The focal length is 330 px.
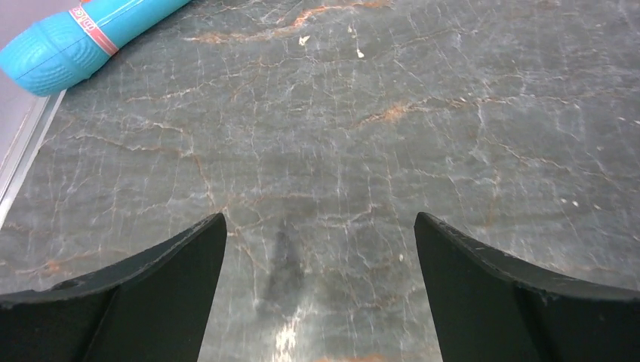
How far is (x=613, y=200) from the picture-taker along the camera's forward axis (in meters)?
0.21

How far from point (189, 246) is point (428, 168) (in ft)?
0.56

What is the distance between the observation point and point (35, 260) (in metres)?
0.23

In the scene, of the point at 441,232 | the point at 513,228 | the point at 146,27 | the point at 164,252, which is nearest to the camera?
the point at 164,252

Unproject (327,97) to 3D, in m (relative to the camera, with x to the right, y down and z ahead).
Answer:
(0.002, -0.065, 0.248)

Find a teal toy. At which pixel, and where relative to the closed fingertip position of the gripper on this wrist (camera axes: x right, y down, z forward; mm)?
(83, 38), offset (-176, -124, 89)

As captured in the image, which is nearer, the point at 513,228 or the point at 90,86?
the point at 513,228

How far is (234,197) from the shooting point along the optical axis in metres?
0.23

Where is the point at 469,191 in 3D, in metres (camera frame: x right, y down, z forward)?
(0.098, 0.006, 0.222)

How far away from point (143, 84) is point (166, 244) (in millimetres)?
210

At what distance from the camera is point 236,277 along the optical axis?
21.8 centimetres

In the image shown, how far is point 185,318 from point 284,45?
0.729 ft

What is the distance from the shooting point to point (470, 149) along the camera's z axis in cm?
23.0

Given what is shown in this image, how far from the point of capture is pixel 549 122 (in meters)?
0.23

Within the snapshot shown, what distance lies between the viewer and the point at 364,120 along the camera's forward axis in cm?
24.1

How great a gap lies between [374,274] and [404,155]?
85 mm

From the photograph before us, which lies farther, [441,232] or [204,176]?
[204,176]

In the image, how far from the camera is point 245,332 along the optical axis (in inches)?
8.22
